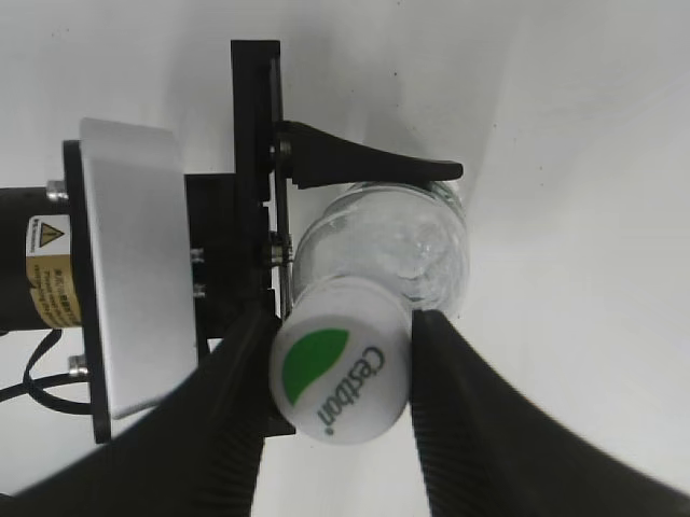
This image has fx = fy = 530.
how far away is the cap at (340, 372) from the camera in this shot
Answer:
11.2 cm
Seen from the camera, which is farther off, the surface at (104, 37) or the bottle at (404, 242)?
Answer:
the surface at (104, 37)
Work out how much farther the surface at (23, 290) lies from the camera than the surface at (163, 201) does.
Answer:
5.2 cm
Kindly provide the distance between the bottle at (404, 242) and the cap at (340, 372).
Answer:
8.6 cm
The surface at (443, 445) is how far from the surface at (409, 35)?
Answer:
24.7 cm
Which object, the surface at (229, 419) or the surface at (409, 35), has more distance to the camera?
Answer:
the surface at (409, 35)
